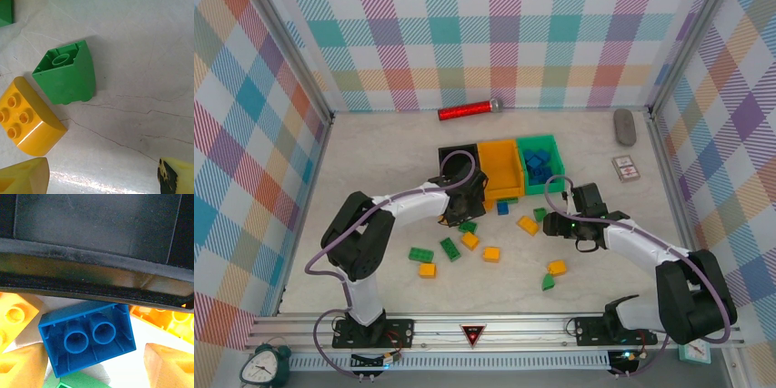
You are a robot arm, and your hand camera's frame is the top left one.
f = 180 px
1. Do we move right or left to line up with the yellow rounded lego near (28, 122)?
The answer is left.
2. lateral delta fingertips to the green sloped lego near (66, 79)
Roughly 2.3 cm to the left for the green sloped lego near (66, 79).
3. If the gripper moves 2.2 cm in the direction it points, is it still short of the yellow rounded lego near (28, 122), or not? Write 1 for yes and 0 for no.
1
4. Compute the up-down displacement of the yellow rounded lego near (28, 122) from the gripper's pointing axis in the tool frame.
Jog 0.3 cm up.
5. Is the green sloped lego near (66, 79) still farther away than 5 cm along the line the tool tip is pointing? Write 1 for yes and 0 for no.
0
6. Does pointing the jaws straight at the green sloped lego near (66, 79) require an upward or a downward shift in the gripper camera image?
Looks like up.
